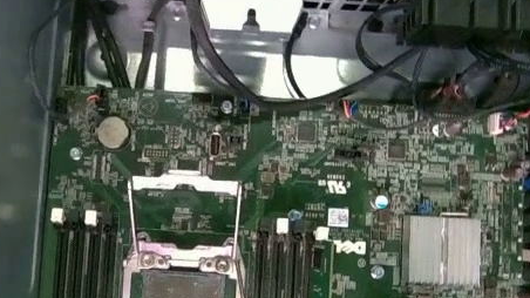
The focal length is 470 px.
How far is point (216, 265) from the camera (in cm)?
28.5
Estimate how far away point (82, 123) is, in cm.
30.0
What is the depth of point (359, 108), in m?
0.298
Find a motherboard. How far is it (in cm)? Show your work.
Location: (369, 222)
Edge pixels: (43, 253), (523, 282)
Apparent size = √((523 - 43)² + (282 - 253)²) = 481 px
Actual size ≈ 30.1 cm
Depth = focal length · actual size / apparent size = 470 · 30.1 / 481 = 29.4 cm
